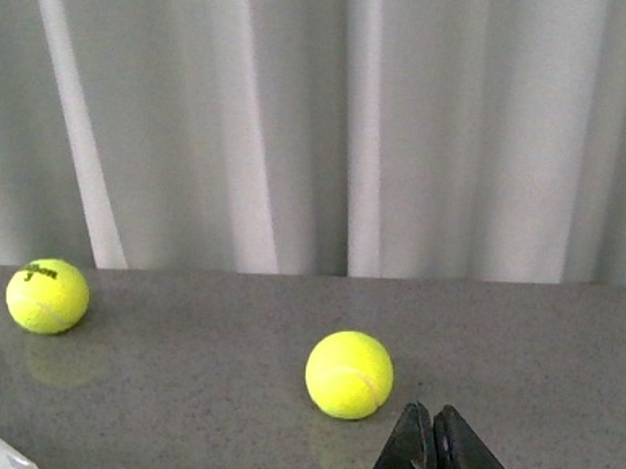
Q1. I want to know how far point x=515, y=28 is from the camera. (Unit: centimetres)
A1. Around 58.3 cm.

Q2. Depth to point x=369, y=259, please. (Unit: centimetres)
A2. 69.1 cm.

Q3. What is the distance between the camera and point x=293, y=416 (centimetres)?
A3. About 50.5 cm from the camera.

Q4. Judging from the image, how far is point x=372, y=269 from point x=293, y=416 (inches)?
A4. About 9.1 in apart.

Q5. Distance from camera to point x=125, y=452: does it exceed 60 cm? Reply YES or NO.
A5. NO.

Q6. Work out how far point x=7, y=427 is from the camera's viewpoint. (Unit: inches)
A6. About 20.1 in.

